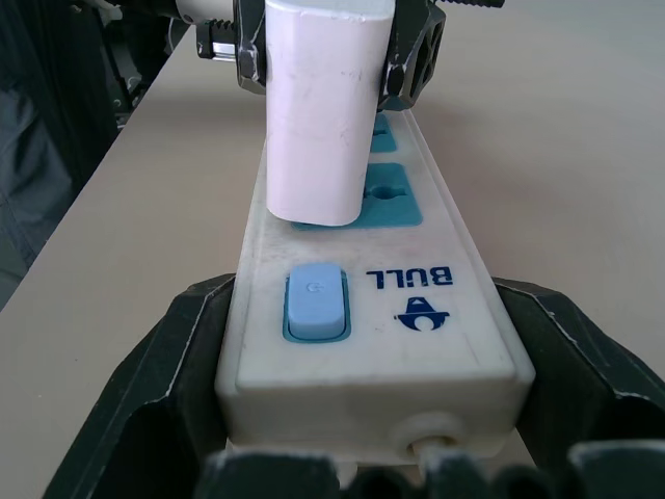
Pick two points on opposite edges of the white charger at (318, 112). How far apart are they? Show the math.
True span ~ 2.2 cm
Edge pixels: (266, 112), (375, 112)
Apparent span = 375 - 266 = 109 px
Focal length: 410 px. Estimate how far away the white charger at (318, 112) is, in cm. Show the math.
Distance = focal length * true span / apparent span = 410 * 2.2 / 109 = 8.3 cm
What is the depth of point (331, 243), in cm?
9.3
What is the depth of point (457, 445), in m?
0.074
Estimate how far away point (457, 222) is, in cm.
9.9
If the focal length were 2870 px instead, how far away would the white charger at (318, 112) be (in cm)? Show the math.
Distance = focal length * true span / apparent span = 2870 * 2.2 / 109 = 57.9 cm
